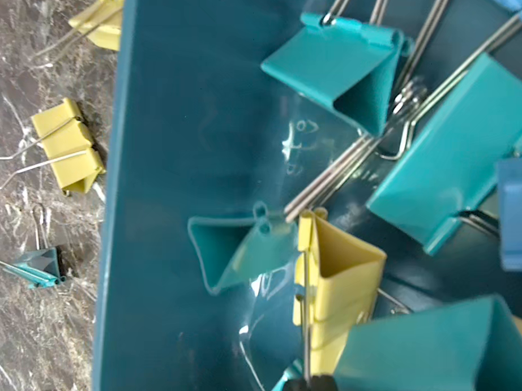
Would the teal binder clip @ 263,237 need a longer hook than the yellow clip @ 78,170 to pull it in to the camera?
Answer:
no
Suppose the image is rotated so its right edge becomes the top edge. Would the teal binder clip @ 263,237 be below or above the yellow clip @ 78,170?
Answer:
above
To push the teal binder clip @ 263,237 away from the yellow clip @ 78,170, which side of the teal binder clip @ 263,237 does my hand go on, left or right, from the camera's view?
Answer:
left
